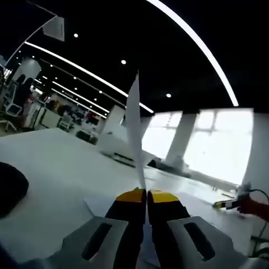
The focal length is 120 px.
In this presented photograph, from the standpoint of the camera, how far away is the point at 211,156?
230.3 centimetres

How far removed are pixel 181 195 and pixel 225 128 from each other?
106.24 inches

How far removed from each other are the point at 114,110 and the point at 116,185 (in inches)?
219.19

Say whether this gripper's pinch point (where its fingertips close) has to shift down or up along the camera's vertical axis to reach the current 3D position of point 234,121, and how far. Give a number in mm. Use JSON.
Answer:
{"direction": "up", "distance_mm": 377}

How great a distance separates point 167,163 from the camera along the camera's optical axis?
9.070 feet

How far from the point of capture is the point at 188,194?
1.782ft

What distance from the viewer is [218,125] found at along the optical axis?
96.21 inches

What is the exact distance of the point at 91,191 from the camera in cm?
22.2

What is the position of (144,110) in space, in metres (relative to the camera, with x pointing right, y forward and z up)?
(0.486, 5.523, 1.158)

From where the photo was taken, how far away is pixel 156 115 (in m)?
5.166

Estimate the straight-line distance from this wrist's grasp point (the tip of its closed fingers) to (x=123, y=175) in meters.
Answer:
0.384

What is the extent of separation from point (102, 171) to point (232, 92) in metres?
2.415

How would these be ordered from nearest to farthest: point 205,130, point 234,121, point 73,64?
point 234,121
point 205,130
point 73,64

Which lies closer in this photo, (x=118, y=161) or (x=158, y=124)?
(x=118, y=161)

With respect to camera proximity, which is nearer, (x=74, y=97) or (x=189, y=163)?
(x=189, y=163)

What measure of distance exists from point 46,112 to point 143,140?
15.499 ft

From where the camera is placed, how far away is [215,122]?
256.8cm

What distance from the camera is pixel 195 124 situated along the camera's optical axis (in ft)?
10.289

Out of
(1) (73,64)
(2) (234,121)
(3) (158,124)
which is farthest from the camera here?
(3) (158,124)

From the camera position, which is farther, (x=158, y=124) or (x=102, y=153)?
(x=158, y=124)

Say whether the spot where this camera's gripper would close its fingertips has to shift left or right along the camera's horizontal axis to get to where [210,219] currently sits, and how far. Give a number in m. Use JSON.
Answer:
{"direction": "right", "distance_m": 0.214}

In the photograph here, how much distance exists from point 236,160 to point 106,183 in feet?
8.570

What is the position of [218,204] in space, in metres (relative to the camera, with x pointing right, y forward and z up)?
(0.374, 0.362, -0.324)

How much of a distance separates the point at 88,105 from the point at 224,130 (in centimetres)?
563.7

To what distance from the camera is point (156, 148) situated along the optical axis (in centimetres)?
410.7

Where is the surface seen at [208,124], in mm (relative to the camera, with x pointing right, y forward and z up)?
(1992, 2757, 287)

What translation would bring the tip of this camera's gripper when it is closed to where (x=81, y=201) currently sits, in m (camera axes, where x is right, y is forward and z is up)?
(-0.101, 0.040, -0.063)
